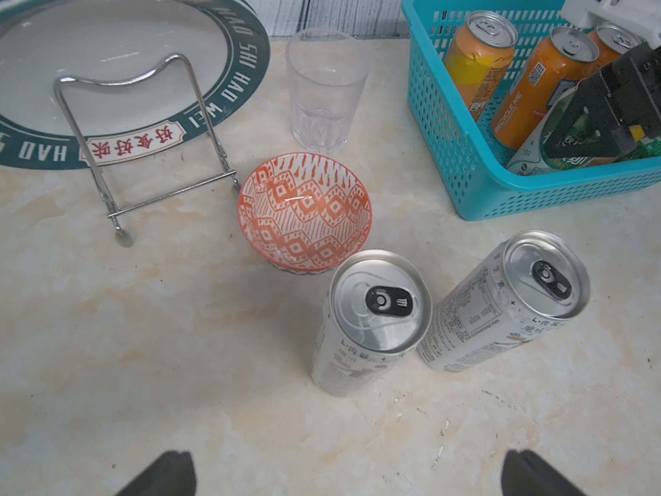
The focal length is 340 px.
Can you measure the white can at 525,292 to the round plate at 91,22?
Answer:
10.6 inches.
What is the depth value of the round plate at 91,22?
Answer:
7.0 inches.
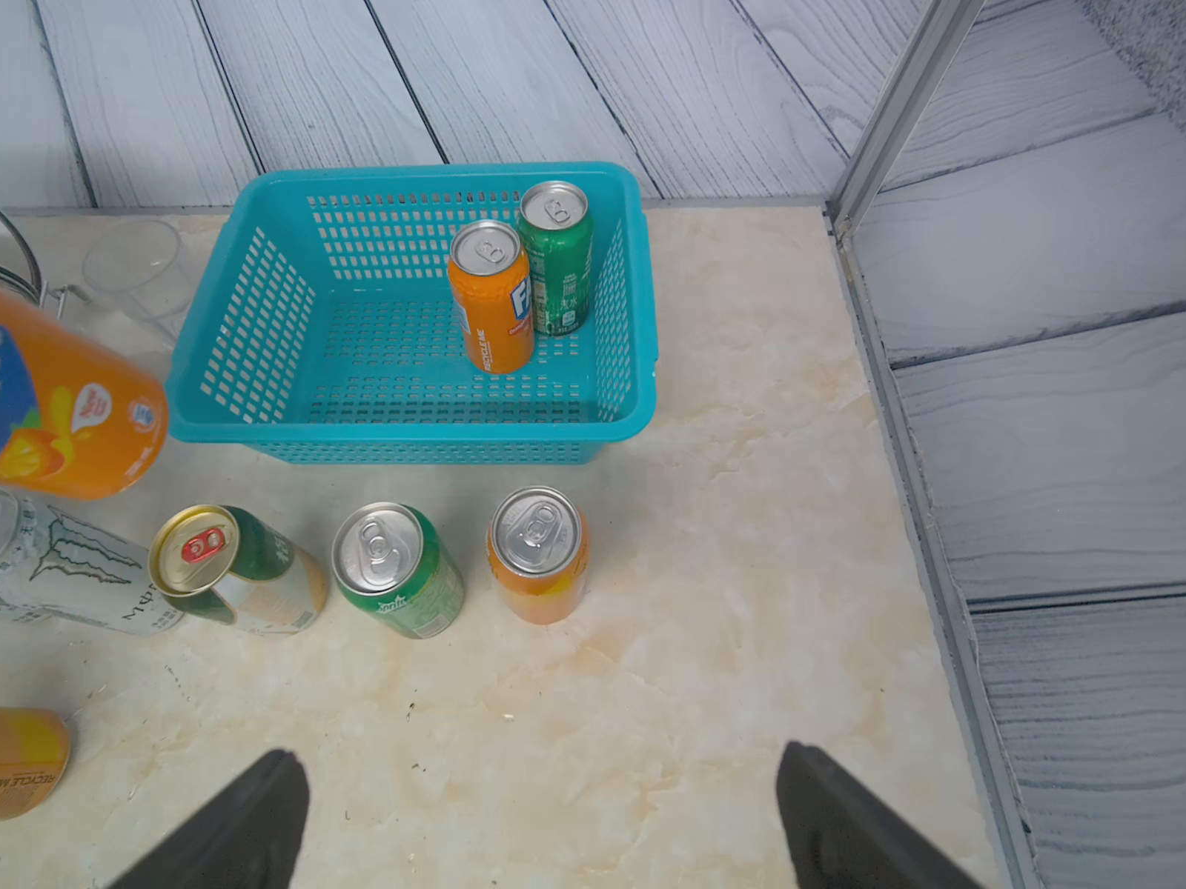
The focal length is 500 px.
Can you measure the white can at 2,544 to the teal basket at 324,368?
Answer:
10.3 inches.
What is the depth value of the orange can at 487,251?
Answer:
14.5 inches.
